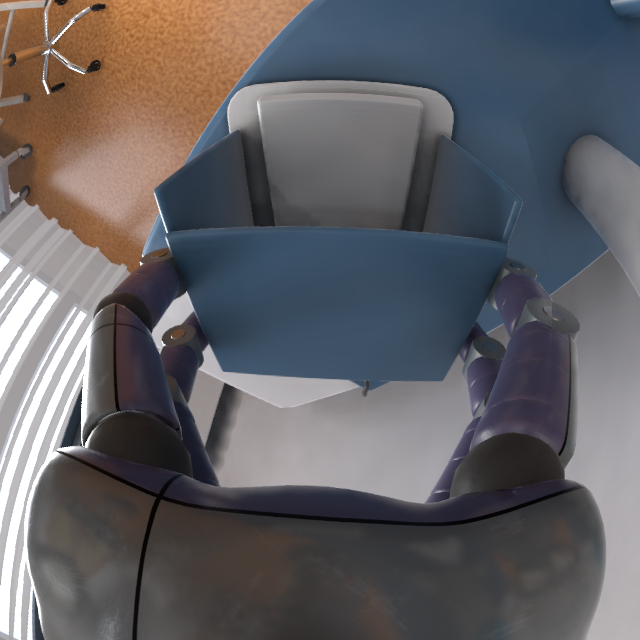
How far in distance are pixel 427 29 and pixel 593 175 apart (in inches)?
5.93

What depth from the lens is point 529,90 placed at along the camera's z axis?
0.415 ft

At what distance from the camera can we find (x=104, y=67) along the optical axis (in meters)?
0.642

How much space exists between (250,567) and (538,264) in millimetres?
313

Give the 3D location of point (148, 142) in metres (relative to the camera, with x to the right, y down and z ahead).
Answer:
(-0.728, -0.753, 0.949)

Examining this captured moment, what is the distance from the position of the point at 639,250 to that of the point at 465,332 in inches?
5.02

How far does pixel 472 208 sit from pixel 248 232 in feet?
0.344

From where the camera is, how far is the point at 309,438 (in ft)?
2.039

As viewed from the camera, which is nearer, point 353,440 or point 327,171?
point 327,171

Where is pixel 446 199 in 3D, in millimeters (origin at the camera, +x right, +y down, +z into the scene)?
(77, -73, 158)

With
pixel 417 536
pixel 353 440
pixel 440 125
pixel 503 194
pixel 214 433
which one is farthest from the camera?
pixel 214 433

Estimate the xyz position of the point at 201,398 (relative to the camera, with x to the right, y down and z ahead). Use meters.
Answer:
(-0.407, 0.269, 0.936)

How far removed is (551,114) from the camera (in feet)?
0.441

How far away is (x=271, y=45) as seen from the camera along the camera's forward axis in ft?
0.420

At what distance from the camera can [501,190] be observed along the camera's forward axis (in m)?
0.095

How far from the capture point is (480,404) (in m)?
0.109

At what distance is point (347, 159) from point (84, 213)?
186.5 centimetres

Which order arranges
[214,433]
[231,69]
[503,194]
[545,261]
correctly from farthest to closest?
[214,433], [231,69], [545,261], [503,194]

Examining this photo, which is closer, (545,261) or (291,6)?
(545,261)

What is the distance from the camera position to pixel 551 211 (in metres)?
0.191

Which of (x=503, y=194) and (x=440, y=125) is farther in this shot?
(x=440, y=125)

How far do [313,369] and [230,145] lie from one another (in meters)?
0.144

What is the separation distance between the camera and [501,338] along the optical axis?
0.387 m
